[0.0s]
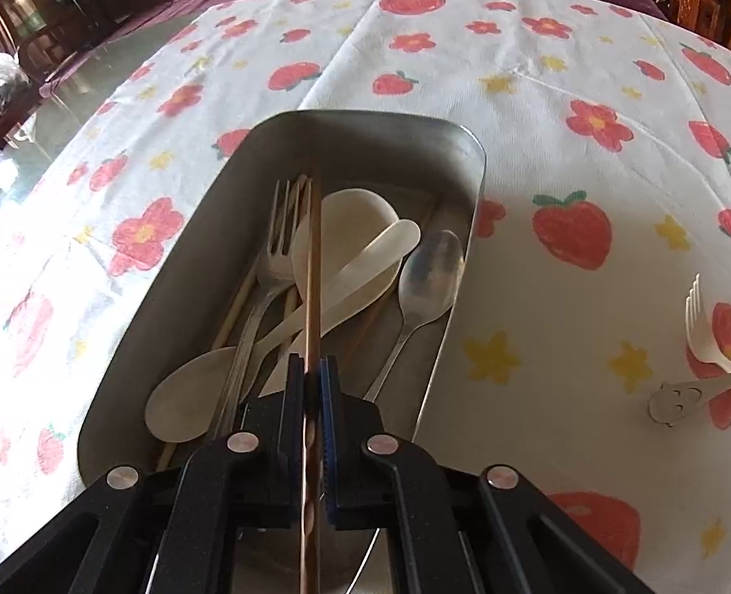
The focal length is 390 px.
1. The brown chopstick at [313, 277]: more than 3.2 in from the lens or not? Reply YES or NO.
YES
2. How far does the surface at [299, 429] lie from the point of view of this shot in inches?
3.4
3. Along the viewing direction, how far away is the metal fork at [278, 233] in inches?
7.9
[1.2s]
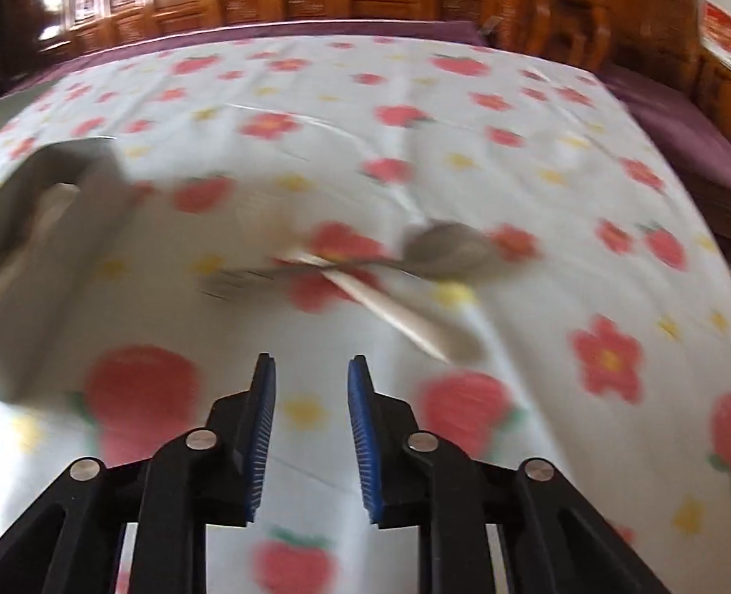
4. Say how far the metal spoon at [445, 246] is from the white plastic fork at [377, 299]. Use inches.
2.3
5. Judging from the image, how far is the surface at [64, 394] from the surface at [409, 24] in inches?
45.5
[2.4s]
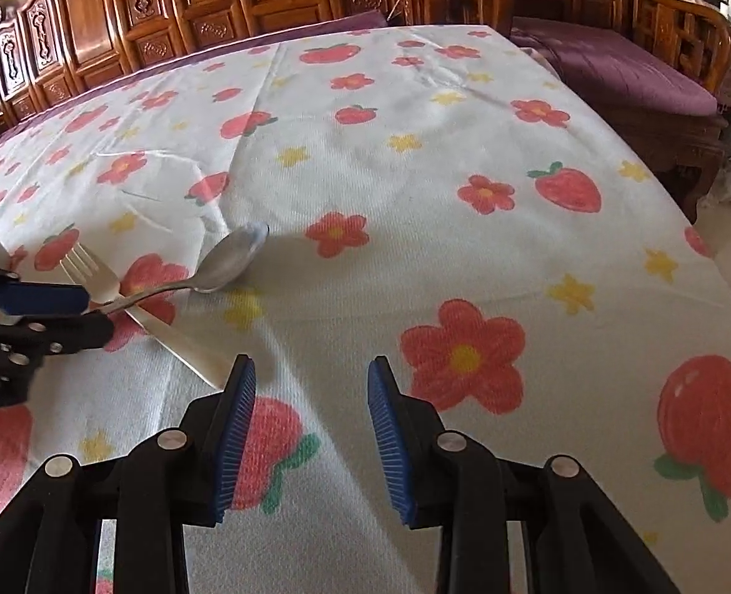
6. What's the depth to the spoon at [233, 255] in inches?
7.7
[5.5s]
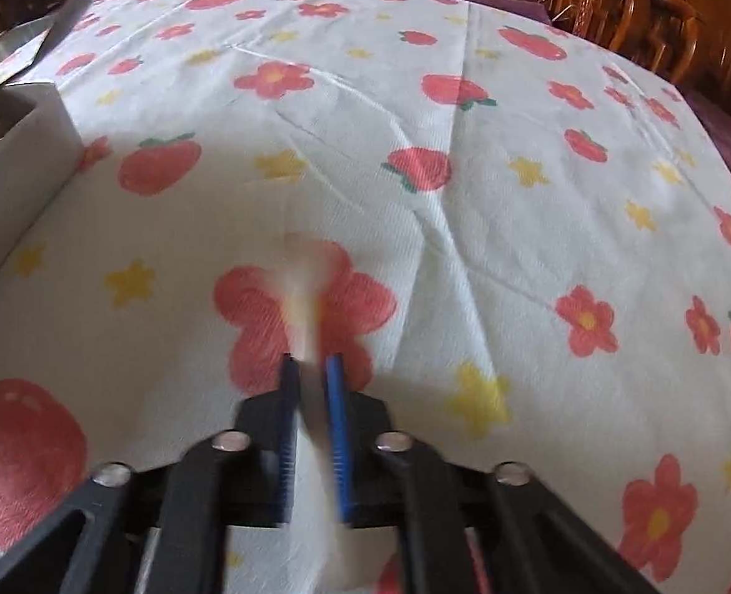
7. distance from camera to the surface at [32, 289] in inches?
5.3
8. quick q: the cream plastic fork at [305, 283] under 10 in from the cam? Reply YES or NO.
YES
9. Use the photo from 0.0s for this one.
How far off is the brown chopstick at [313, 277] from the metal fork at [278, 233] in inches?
2.6
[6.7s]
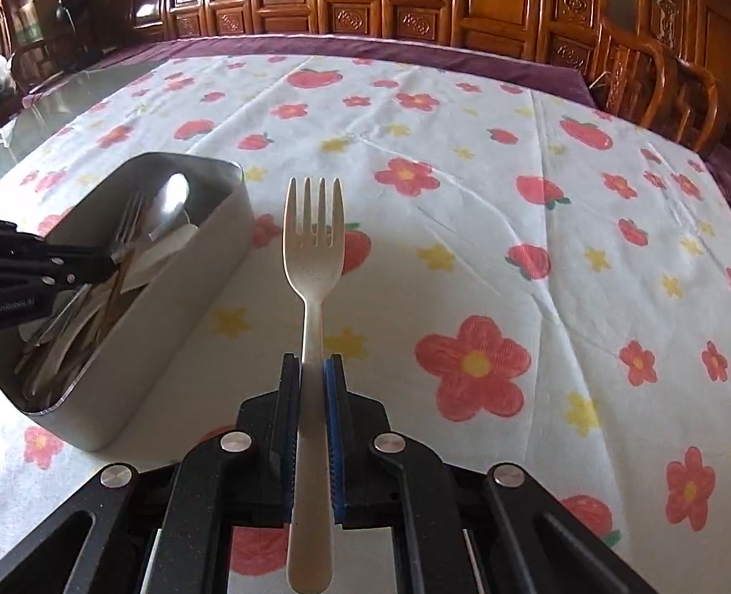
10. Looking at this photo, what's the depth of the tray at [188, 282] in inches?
8.1
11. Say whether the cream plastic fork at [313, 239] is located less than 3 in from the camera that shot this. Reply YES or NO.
NO
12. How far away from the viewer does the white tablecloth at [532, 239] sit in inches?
10.9
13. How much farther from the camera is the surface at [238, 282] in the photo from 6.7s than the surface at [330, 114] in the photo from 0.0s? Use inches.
2.6
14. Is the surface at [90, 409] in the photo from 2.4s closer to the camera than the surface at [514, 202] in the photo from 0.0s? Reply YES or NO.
YES
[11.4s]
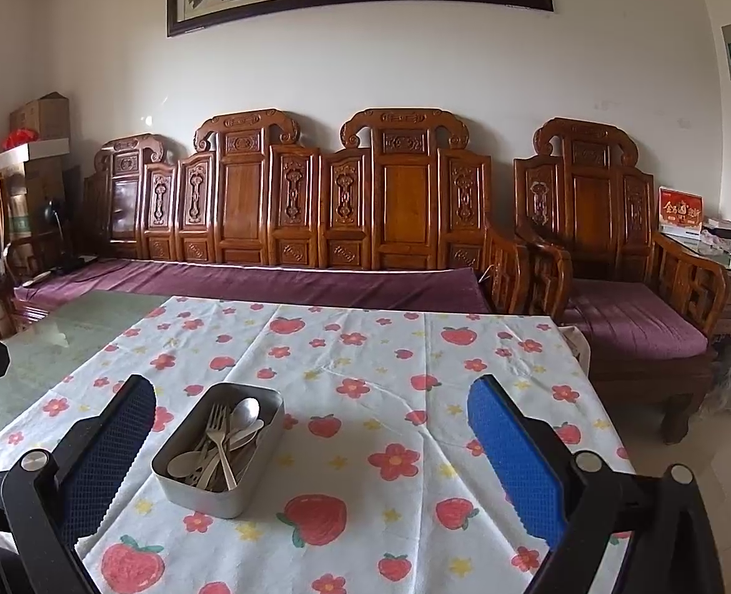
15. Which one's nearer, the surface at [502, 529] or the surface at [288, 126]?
surface at [502, 529]
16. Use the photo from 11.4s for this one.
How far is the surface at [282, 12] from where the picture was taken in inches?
52.4
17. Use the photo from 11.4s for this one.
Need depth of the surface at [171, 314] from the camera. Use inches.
35.2
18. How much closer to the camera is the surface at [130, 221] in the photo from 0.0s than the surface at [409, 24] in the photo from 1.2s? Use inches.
25.6
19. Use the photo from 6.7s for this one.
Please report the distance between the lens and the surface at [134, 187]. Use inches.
10.4
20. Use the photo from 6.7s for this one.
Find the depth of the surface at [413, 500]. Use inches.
2.6
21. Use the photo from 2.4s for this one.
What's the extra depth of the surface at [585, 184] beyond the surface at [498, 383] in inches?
2.8
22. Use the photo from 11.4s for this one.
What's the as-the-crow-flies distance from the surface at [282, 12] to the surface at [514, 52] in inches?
40.1
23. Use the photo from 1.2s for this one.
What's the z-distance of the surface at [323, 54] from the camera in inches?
17.7
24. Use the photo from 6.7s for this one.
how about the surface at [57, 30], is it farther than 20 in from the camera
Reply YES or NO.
YES
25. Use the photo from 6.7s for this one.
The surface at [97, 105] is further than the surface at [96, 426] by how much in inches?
13.1
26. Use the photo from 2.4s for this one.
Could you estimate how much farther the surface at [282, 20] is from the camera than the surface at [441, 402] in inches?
30.3
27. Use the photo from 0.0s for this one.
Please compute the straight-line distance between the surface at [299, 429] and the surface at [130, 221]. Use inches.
9.7
